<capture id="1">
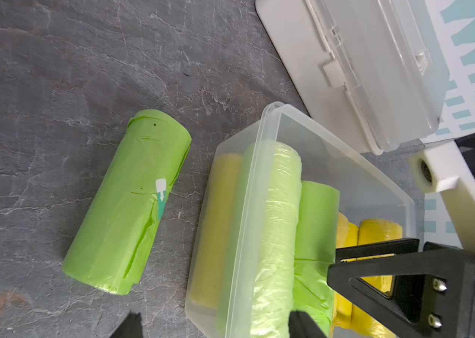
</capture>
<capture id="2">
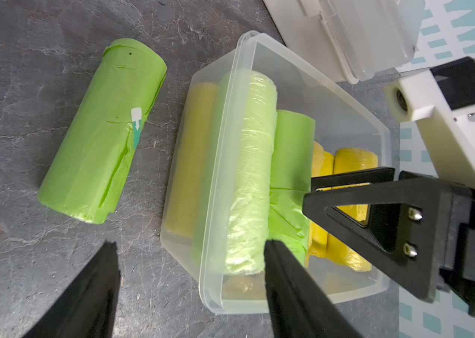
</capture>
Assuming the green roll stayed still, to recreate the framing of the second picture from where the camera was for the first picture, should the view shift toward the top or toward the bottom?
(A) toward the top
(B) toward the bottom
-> B
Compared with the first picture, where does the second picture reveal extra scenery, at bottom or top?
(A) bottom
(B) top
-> A
